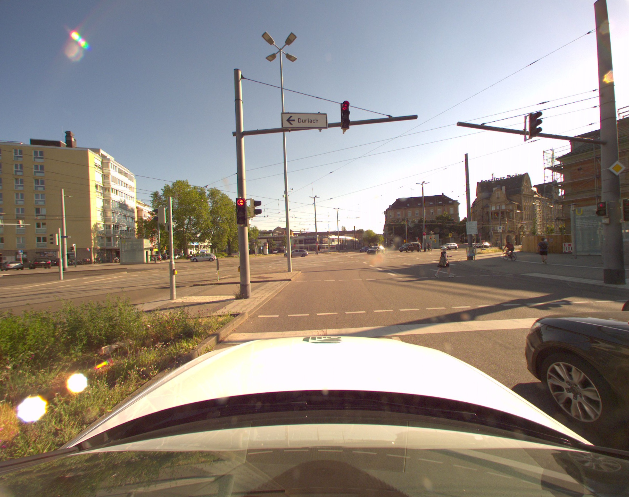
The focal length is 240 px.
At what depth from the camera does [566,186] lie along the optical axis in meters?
27.3

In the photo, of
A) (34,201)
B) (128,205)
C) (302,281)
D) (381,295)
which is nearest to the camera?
(381,295)

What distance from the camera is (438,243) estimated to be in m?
69.6

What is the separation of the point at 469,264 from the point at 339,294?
15.5m

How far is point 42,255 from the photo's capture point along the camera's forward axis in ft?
147

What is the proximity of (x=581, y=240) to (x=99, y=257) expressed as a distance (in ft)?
247

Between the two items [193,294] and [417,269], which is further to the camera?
[417,269]

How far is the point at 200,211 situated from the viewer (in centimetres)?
5588

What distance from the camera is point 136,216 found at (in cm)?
6688

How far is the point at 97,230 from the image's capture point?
2001 inches

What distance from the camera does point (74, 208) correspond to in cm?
4628

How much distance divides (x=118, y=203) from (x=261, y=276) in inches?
2435

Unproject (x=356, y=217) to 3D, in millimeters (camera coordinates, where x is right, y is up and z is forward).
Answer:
(5225, 4041, 32581)

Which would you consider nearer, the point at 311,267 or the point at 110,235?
the point at 311,267

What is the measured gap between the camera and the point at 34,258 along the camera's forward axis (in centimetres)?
4451

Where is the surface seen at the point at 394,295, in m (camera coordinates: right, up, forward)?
(2.43, -1.54, 7.57)

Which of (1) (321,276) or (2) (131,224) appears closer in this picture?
(1) (321,276)

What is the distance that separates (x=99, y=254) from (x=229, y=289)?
5866cm

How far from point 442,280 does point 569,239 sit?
24.7 metres

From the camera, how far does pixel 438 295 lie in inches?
291

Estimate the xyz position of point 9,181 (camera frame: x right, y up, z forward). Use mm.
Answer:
(-57238, 11988, 43519)

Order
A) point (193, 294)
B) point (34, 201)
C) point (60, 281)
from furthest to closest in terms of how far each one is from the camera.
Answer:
point (34, 201)
point (60, 281)
point (193, 294)

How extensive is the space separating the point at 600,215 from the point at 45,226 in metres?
72.9
